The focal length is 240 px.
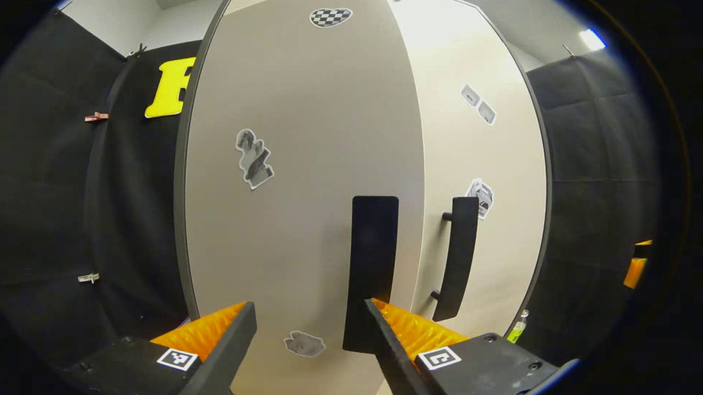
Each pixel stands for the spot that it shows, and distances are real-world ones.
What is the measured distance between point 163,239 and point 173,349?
2.630 feet

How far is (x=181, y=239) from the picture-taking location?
8.15 inches

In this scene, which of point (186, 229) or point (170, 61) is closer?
point (186, 229)

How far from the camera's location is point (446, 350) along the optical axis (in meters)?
0.072

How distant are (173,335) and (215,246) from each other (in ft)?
0.460

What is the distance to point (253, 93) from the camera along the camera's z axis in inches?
7.46

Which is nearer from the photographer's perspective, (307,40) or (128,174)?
(307,40)

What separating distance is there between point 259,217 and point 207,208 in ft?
0.214

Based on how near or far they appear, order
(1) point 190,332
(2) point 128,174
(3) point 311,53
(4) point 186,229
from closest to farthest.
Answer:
(1) point 190,332
(3) point 311,53
(4) point 186,229
(2) point 128,174

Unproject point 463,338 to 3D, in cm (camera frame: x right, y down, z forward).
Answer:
(6.0, 7.8, 8.5)

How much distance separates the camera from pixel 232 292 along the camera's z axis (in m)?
0.194

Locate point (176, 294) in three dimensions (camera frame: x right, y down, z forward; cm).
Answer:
(-63.0, 42.6, 61.1)

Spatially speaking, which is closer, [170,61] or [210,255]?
[210,255]

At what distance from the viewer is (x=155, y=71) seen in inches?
21.89

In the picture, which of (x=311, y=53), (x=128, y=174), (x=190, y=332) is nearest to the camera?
(x=190, y=332)

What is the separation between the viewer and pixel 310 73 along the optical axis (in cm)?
17.7

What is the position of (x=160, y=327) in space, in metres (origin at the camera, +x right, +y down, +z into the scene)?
(-0.750, 0.635, 0.565)

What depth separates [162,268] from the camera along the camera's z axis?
0.595 meters

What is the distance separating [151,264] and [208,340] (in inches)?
33.33

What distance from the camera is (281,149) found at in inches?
7.20

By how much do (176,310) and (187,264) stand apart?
0.747 meters

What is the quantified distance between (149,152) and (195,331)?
845 mm

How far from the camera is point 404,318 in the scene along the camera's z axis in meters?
0.116
